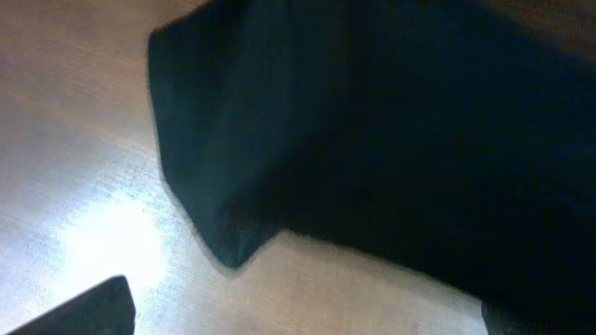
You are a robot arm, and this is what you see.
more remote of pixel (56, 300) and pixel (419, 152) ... Pixel (56, 300)
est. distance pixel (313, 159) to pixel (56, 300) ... 8.4 in
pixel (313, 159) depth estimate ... 7.4 in
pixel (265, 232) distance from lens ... 8.0 in
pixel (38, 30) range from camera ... 8.4 in
